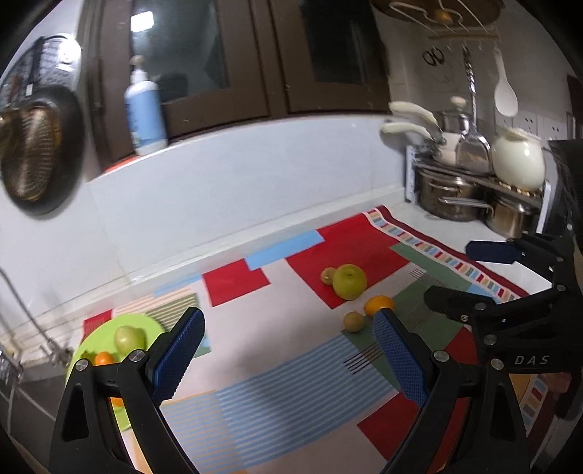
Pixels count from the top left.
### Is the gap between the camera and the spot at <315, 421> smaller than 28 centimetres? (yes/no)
Yes.

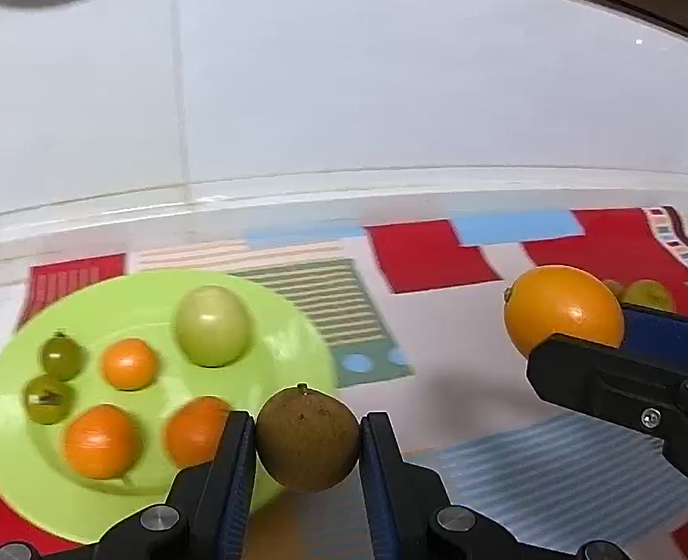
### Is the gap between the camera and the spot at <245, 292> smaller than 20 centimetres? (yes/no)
No.

